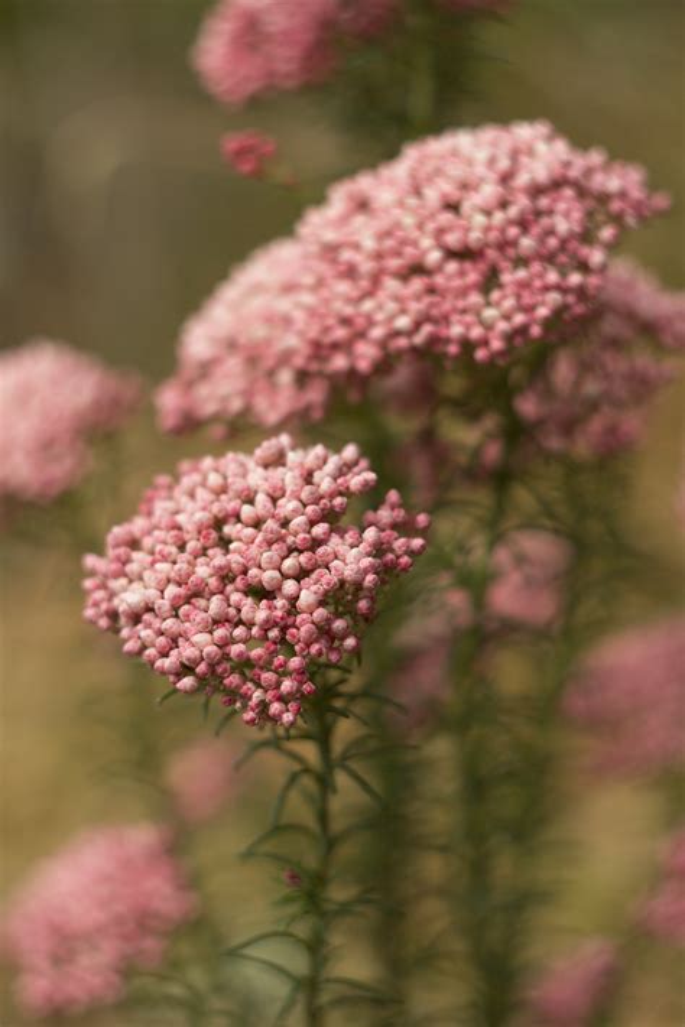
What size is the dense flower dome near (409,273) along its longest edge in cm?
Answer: 10.1
